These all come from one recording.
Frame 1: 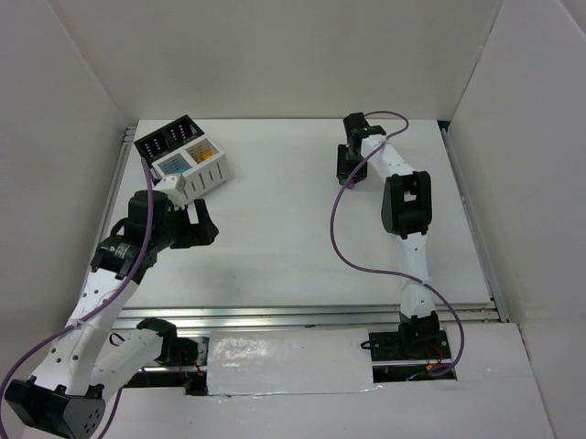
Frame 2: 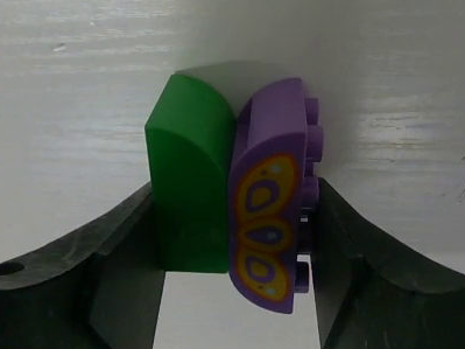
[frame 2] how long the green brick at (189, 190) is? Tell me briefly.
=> About 0.055 metres.
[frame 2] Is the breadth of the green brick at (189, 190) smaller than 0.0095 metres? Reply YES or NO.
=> NO
